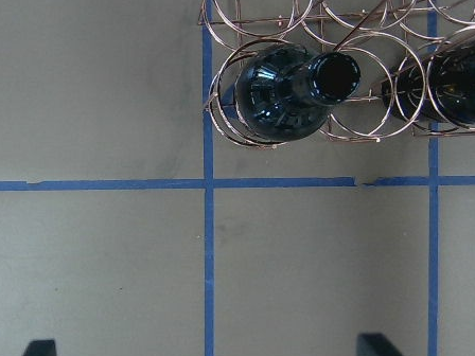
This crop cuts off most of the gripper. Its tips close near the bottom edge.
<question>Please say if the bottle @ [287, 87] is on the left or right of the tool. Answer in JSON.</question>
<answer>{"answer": "right"}</answer>
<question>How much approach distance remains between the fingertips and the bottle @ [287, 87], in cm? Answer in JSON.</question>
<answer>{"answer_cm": 16.3}</answer>
